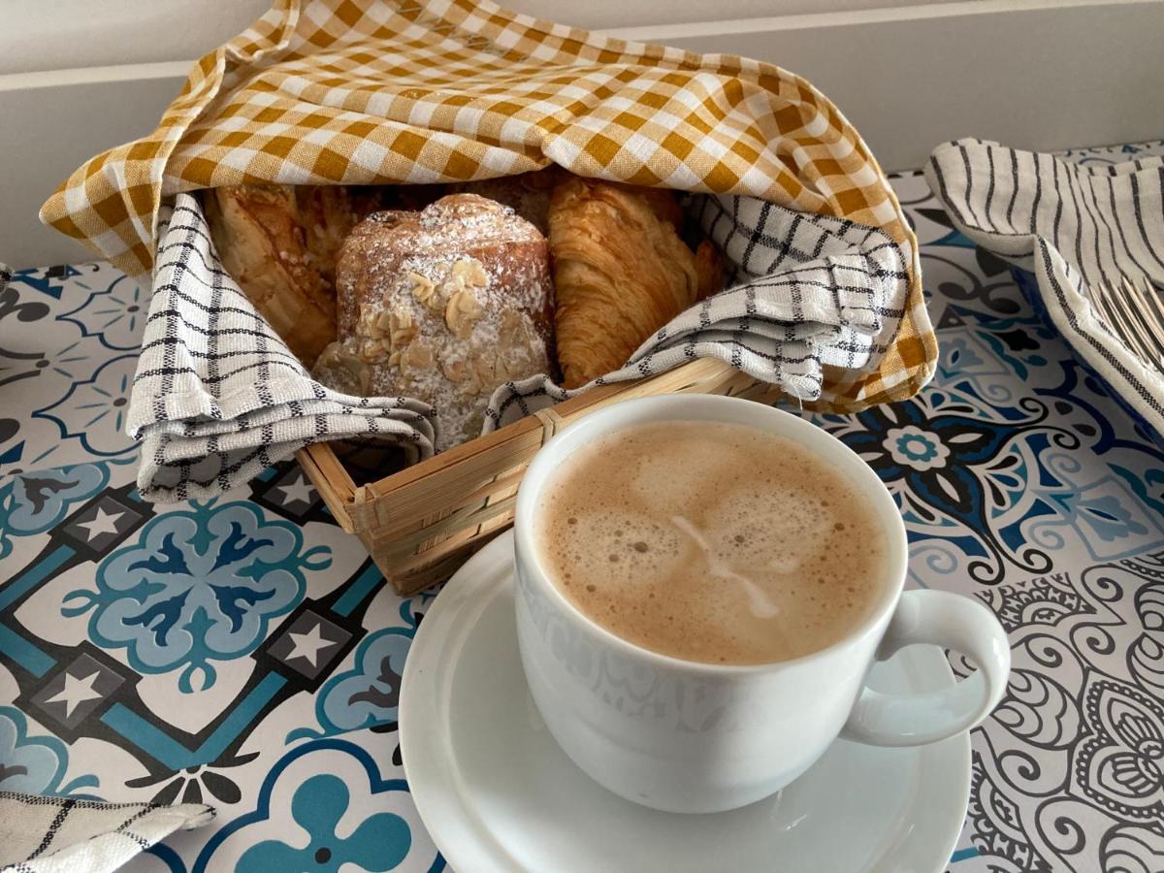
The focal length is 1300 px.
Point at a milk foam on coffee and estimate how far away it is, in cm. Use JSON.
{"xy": [711, 540], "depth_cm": 34.8}
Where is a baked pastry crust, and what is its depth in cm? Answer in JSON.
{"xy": [441, 309], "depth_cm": 44.3}
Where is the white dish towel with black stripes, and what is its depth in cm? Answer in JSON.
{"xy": [284, 409], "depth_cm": 39.7}
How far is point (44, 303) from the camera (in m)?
0.550
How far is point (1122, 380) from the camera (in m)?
0.457
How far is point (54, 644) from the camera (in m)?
0.416
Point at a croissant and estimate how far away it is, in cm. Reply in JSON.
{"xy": [612, 274], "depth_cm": 46.6}
